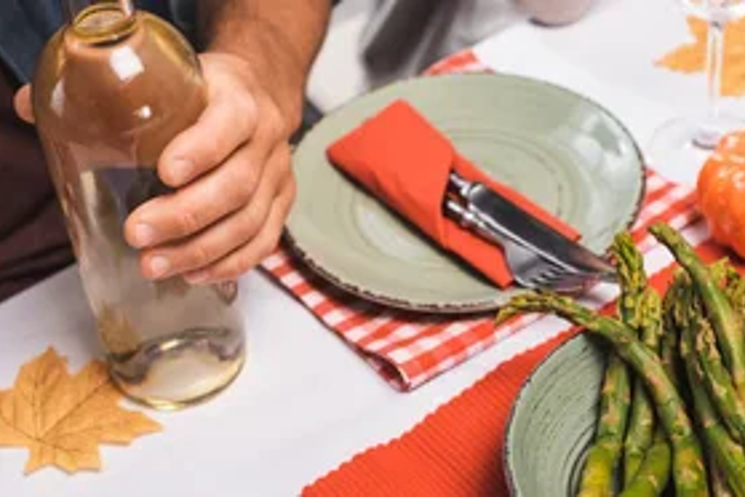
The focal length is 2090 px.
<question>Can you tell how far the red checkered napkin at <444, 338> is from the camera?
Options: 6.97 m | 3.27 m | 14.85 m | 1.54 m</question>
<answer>1.54 m</answer>
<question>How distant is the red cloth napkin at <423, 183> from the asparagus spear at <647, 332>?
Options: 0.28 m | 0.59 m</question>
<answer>0.28 m</answer>
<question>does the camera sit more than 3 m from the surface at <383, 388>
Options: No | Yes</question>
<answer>No</answer>
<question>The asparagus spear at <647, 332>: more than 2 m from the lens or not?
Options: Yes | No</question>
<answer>No</answer>
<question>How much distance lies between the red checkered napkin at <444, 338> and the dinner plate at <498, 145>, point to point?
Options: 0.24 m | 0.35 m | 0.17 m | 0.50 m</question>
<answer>0.24 m</answer>
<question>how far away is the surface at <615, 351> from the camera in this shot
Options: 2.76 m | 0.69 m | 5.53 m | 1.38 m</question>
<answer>1.38 m</answer>
